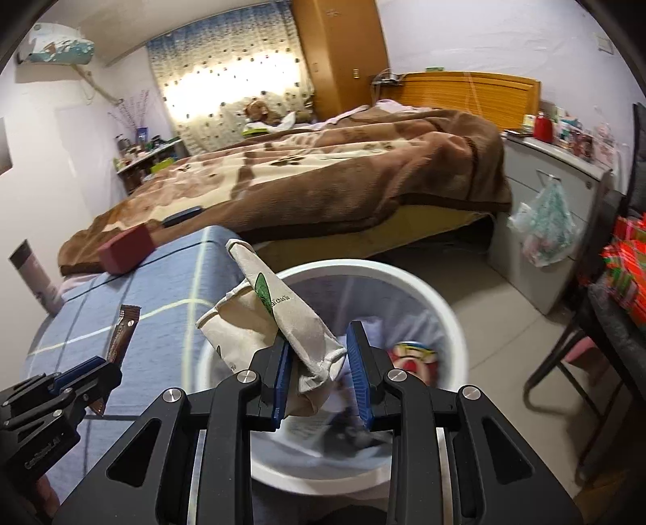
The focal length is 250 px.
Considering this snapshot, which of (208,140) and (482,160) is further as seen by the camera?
(208,140)

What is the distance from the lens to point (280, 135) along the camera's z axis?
1.508m

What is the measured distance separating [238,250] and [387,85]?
2.052 meters

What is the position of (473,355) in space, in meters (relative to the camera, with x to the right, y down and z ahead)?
(0.486, 0.270, 0.626)

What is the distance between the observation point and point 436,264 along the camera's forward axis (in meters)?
0.970

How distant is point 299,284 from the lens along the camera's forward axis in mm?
297

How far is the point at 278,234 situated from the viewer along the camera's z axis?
62.6 centimetres

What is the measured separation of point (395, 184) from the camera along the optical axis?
2.093 feet

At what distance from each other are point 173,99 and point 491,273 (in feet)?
9.614

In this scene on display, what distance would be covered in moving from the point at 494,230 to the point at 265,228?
2.751ft

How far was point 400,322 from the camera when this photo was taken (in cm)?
26.4

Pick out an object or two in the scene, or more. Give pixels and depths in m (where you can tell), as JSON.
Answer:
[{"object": "chair", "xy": [619, 331]}, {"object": "grey cabinet", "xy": [521, 264], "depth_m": 0.688}, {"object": "sachet", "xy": [123, 335]}, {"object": "bin", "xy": [444, 311], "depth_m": 0.203}, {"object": "crumpled cream paper bag", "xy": [283, 319], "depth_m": 0.103}]

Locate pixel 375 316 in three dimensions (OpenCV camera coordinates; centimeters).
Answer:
(7.1, 5.8, 29.1)

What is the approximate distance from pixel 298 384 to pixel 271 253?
1.862ft

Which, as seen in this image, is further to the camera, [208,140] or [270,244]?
[208,140]

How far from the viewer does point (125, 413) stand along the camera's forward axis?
168 mm

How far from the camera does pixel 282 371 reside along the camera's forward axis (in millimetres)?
82
